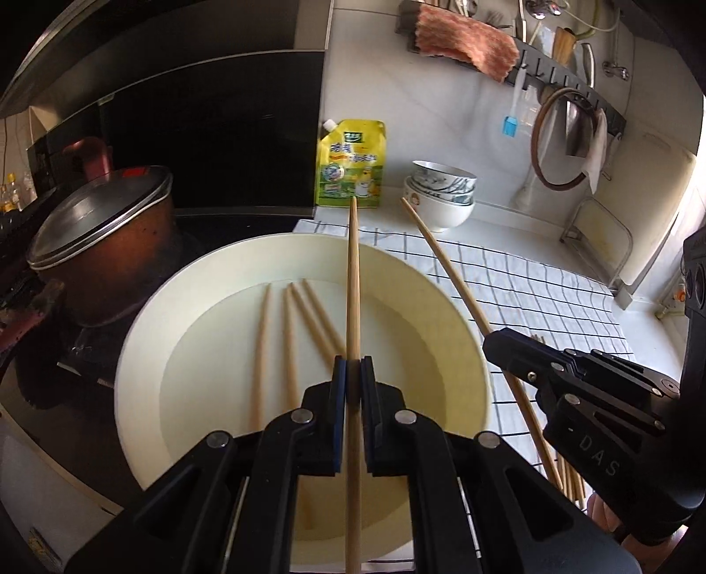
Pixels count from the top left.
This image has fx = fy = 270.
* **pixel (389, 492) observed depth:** 15.9 cm
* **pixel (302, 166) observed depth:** 41.4 cm
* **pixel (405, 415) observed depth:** 7.8 cm
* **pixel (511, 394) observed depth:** 25.3 cm
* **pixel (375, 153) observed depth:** 46.0 cm
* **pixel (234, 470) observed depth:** 6.1 cm
